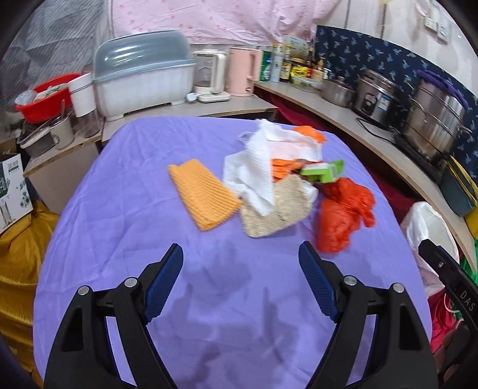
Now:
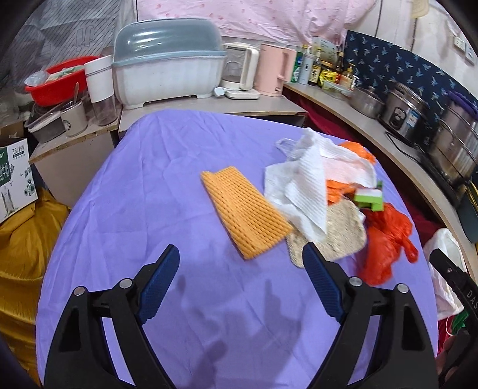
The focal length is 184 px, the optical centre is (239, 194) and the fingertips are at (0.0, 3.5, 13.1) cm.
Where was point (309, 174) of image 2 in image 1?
[254, 155]
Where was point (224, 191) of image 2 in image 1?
[186, 178]
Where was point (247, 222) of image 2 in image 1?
[203, 201]
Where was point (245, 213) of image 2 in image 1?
[202, 194]
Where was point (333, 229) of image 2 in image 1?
[281, 201]
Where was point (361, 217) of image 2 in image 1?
[309, 189]
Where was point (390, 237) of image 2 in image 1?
[345, 207]
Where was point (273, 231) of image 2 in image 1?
[225, 206]
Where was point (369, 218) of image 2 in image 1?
[326, 193]
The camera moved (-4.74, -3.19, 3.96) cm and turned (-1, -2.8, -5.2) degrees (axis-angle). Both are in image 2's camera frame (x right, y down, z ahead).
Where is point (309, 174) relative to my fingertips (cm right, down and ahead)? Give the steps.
In image 1: (254, 155)
Lens distortion: too large to triangulate
Depth by eye ~ 21.6 cm
Right of the camera ~ 8.6 cm
Down from the camera ~ -2.5 cm
Offset = (right, down, depth) - fingertips = (8.6, -2.5, 21.6) - (0.0, 3.5, 13.1) = (8.6, -6.0, 8.5) cm
Between the fingers? no
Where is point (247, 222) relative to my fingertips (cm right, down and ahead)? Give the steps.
In image 1: (203, 201)
Lens distortion: small
Without the rotation = (203, 201) rotated by (1, 2.8, 5.2) degrees = (212, 195)
Shift in x = 212 - 247 = -35 px
Pixels from centre = 212 - 239 = -27 px
Depth = (focal length * move right - pixels from centre * move ahead) / shift = (184 * (-4.74) - (-27) * 3.96) / (-35) = (-872.16 - (-106.92)) / (-35) = -765.24 / (-35) = 21.9 cm
Right of the camera = (x - centre x) * depth / focal length = (247 - 239) * 21.9 / 184 = 1.0 cm
Down from the camera = (y - centre y) * depth / focal length = (222 - 194) * 21.9 / 184 = 3.3 cm
Offset = (right, down, depth) - fingertips = (1.0, 3.3, 21.9) - (0.0, 3.5, 13.1) = (1.0, -0.2, 8.8) cm
Between the fingers? no
